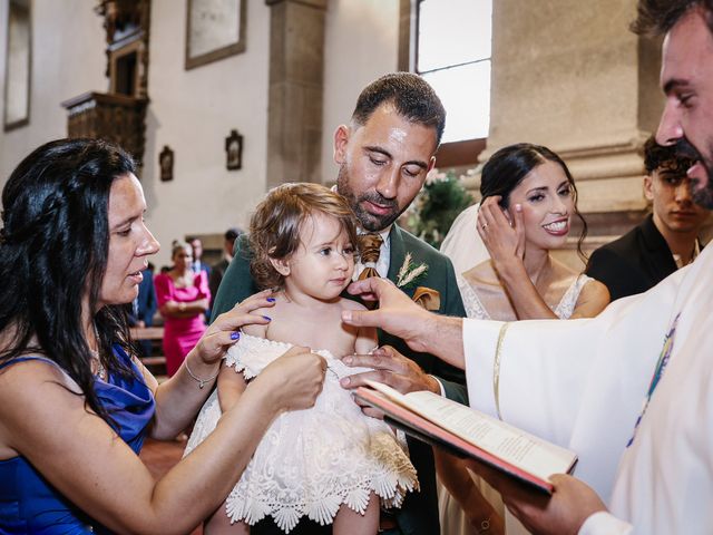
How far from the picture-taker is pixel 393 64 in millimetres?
7859

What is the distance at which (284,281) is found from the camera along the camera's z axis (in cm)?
206

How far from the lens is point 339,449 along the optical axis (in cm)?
180

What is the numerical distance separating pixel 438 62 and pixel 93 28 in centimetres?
888

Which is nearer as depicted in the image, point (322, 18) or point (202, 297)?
point (202, 297)

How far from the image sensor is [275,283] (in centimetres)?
203

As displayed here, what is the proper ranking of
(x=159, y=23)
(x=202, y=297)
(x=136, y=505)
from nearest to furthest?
(x=136, y=505)
(x=202, y=297)
(x=159, y=23)

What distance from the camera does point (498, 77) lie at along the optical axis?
4770 millimetres

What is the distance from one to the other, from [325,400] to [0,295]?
873 millimetres

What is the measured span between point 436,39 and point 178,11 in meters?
5.29

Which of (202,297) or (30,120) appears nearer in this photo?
(202,297)

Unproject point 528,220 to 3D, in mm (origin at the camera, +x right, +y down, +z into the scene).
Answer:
(752, -207, 2965)

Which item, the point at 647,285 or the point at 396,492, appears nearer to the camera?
the point at 396,492

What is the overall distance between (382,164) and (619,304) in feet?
2.80

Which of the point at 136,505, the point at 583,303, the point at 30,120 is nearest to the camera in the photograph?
the point at 136,505

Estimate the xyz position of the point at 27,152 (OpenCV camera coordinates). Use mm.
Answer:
(-7516, -2632, 15492)

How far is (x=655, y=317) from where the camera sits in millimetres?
1786

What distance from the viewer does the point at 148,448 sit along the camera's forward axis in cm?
594

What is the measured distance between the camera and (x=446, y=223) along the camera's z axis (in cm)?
476

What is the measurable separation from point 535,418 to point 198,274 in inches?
214

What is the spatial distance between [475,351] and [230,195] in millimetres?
8316

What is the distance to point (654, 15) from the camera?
159 cm

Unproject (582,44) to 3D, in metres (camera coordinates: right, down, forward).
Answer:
(1.44, -1.42, 4.32)
